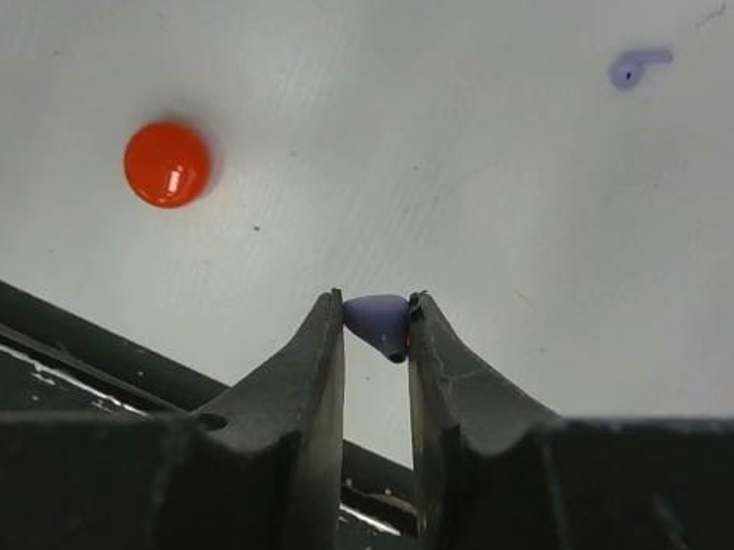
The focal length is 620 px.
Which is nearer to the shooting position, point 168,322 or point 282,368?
point 282,368

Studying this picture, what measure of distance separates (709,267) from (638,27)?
0.448 feet

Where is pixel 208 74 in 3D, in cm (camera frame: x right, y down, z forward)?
(-8.9, -11.3, 34.1)

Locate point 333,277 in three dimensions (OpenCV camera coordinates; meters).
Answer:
(-0.019, 0.001, 0.362)

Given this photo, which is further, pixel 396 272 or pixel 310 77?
pixel 396 272

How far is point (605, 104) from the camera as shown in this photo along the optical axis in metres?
0.32

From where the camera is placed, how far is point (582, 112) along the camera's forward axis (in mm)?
320

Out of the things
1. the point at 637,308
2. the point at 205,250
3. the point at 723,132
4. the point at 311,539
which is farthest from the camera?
the point at 205,250

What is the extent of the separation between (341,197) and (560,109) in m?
0.13

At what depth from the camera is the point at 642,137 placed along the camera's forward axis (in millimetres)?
320

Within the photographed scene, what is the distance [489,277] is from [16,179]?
0.949 feet

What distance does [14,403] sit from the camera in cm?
41.0

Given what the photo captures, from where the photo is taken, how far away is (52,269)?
38.5 cm

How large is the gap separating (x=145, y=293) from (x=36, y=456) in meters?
0.37

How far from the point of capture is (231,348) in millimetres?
383

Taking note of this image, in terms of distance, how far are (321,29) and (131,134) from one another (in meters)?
0.13

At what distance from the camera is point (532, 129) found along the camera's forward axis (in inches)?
12.84

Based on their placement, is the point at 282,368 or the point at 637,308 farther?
the point at 637,308

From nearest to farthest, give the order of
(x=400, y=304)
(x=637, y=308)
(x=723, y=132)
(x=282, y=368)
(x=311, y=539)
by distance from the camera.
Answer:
(x=311, y=539), (x=282, y=368), (x=400, y=304), (x=723, y=132), (x=637, y=308)

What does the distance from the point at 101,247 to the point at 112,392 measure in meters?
0.10

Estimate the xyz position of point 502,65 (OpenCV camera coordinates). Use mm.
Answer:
(72, -112, 319)

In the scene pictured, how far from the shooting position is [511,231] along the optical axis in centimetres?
34.2

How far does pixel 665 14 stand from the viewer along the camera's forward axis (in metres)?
0.30
